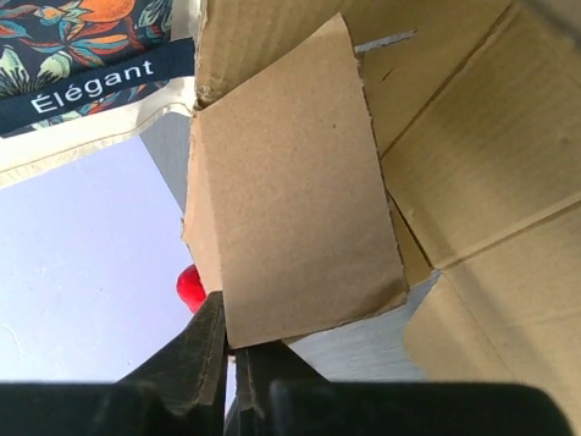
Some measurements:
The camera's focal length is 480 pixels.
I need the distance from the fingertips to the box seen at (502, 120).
109 mm away.
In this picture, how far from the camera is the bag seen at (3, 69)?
Estimated at 293 mm.
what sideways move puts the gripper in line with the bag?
Roughly 145 mm left.
